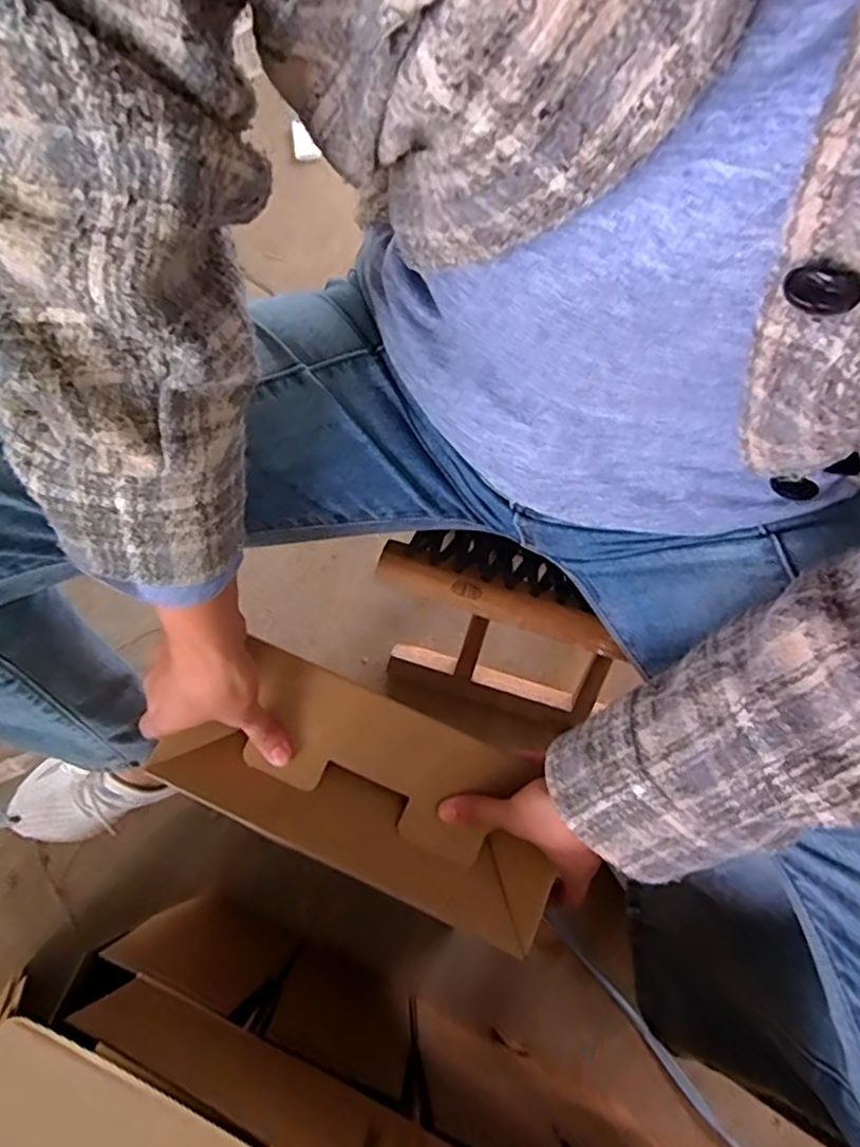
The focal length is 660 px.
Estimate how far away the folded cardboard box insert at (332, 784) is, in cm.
48.1
